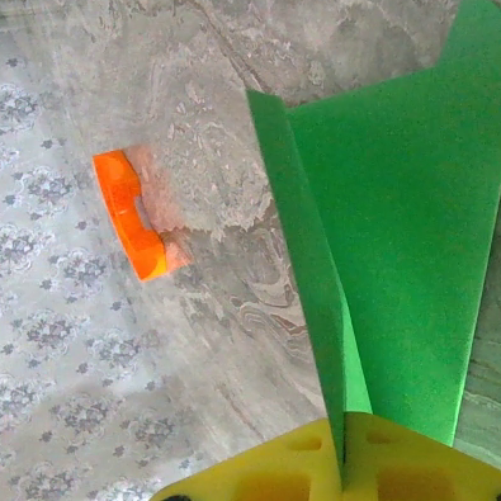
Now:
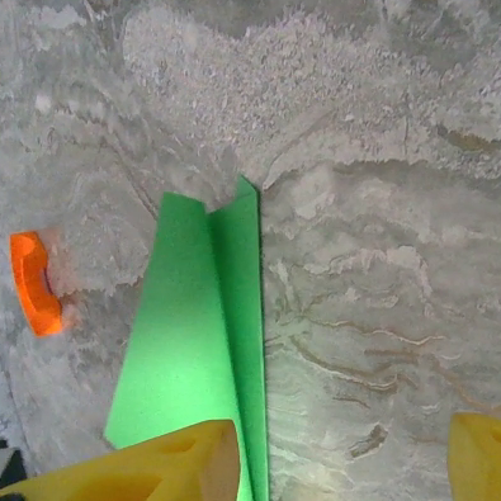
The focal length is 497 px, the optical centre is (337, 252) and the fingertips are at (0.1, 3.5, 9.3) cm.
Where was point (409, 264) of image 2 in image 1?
out of view
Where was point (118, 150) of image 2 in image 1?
[202, 2]
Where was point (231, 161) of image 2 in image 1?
out of view
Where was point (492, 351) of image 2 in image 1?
out of view
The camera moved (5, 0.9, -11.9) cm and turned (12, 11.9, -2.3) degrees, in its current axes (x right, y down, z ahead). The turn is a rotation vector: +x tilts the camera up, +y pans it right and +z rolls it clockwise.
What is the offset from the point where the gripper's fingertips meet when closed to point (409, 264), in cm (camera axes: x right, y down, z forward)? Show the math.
Match in image 1: out of view, so can't triangulate
Estimated depth ≈ 15.1 cm
Right of the camera = (x − centre x) × depth / focal length = (409 − 337) × 15.1 / 497 = 2.2 cm
Down from the camera = (y − centre y) × depth / focal length = (264 − 252) × 15.1 / 497 = 0.4 cm
Offset = (right, down, depth) − fingertips = (2.2, 0.4, 15.1) − (0.1, 3.5, 9.3) = (2.1, -3.1, 5.8) cm
If I closed now, would that point be between the fingertips? no
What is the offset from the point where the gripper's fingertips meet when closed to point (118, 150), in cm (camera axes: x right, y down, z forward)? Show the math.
Match in image 1: (202, 2)
Lens distortion: small
With the camera's turn undone = (202, 2) rotated by (-12, -11.9, 2.3) degrees = (108, 101)
Parallax in y = 101 − 150 = -49 px
Pixels from centre = 101 − 252 = -151 px
Depth = (focal length × move down − pixels from centre × move ahead) / parallax = (497 × 0.9 − (-151) × (-11.9)) / (-49) = (447.3 − 1796.9) / (-49) = -1349.6 / (-49) = 27.5 cm
Right of the camera ≈ -12.3 cm
Down from the camera ≈ -5.8 cm
Offset = (right, down, depth) − fingertips = (-12.3, -5.8, 27.5) − (0.1, 3.5, 9.3) = (-12.4, -9.3, 18.2) cm
If I closed now, would that point be between the fingertips? no
